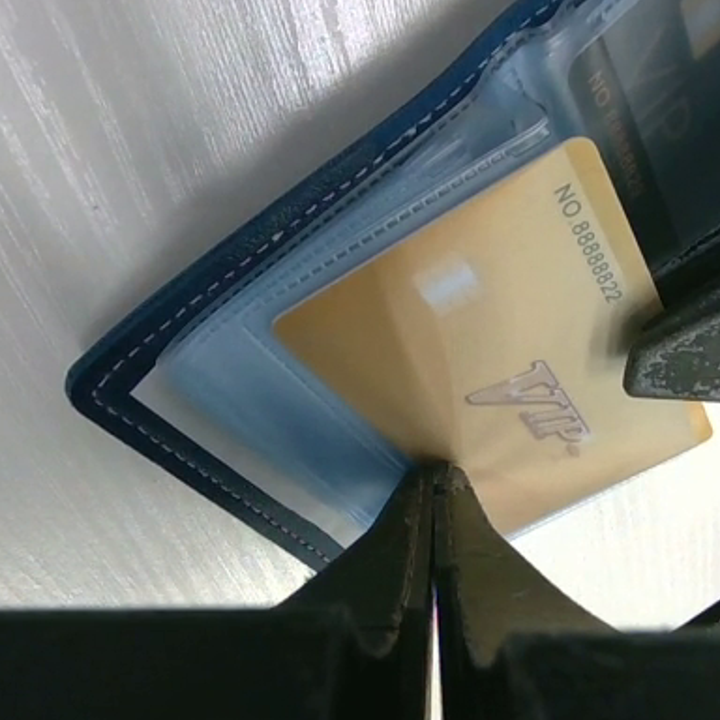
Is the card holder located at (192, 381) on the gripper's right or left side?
Left, that's it.
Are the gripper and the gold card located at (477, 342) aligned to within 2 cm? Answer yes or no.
no
